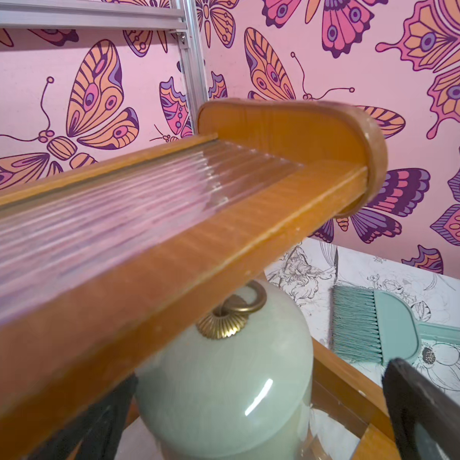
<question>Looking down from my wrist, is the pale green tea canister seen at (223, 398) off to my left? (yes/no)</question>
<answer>Yes</answer>
